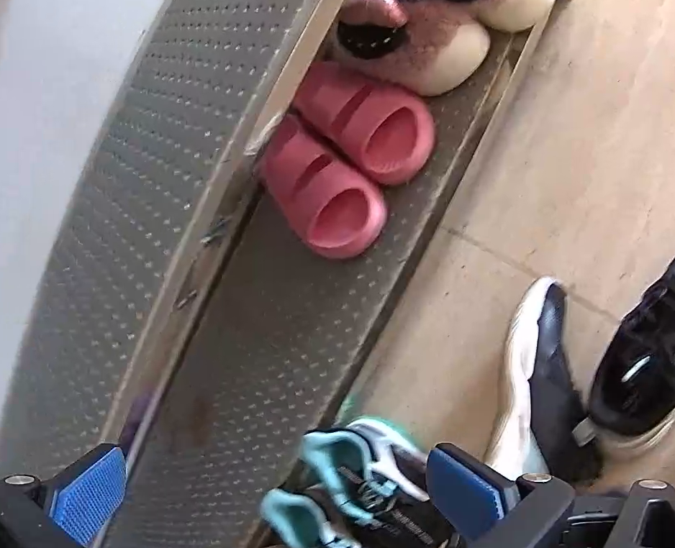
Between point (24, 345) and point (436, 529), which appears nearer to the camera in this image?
point (436, 529)

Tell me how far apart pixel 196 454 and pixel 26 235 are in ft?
1.274

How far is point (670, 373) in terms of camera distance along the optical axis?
0.351 meters

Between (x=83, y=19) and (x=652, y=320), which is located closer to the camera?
(x=652, y=320)

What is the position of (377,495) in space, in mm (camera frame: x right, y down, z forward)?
(42, 210, 484)

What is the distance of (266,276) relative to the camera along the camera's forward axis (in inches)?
27.96

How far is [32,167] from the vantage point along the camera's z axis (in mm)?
562

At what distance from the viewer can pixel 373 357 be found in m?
0.610

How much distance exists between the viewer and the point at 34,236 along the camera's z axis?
1.965 ft

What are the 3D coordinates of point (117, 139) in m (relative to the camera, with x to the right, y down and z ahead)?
(-0.234, -0.149, 0.536)

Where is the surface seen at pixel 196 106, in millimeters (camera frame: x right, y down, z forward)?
(-117, -144, 433)

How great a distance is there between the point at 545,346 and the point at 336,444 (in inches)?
9.48

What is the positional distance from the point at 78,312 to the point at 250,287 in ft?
0.886

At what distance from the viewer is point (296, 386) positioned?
0.633 m

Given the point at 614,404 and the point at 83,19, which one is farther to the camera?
the point at 83,19

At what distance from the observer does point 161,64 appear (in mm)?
514

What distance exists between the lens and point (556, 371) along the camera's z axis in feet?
1.377

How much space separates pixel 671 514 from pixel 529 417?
355mm

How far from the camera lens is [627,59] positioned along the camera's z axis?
1.622 feet

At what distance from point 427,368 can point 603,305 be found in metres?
0.206

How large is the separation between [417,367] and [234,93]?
356 mm
